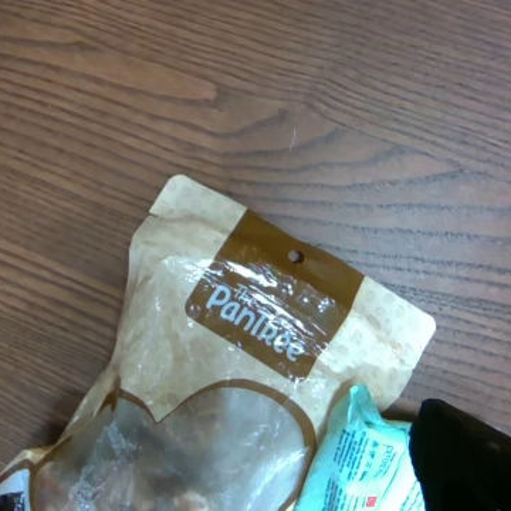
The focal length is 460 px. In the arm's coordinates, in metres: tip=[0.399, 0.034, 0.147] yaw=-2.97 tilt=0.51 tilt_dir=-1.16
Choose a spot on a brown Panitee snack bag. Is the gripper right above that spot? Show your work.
Brown Panitee snack bag: at (261, 327)
Where the gripper would land: (221, 337)
Gap right in the picture ~ 0.020 m
Gap up in the picture ~ 0.005 m
Picture right, in the arm's axes = (cos(yaw), sin(yaw)) = (cos(-2.97), sin(-2.97)) = (-0.985, -0.171)
Picture up, in the arm's axes = (-sin(yaw), cos(yaw)) = (0.171, -0.985)
Move = gap right * picture right + gap up * picture up = 0.020 * (-0.985, -0.171) + 0.005 * (0.171, -0.985) = (-0.019, -0.008) m
New position = tip + move = (0.399, 0.034) + (-0.019, -0.008) = (0.380, 0.026) m
Length of the move = sqrt((-0.019)**2 + (-0.008)**2) = 0.021 m
Lined up (within 0.02 m)? 0.021 >= 0.02, so no
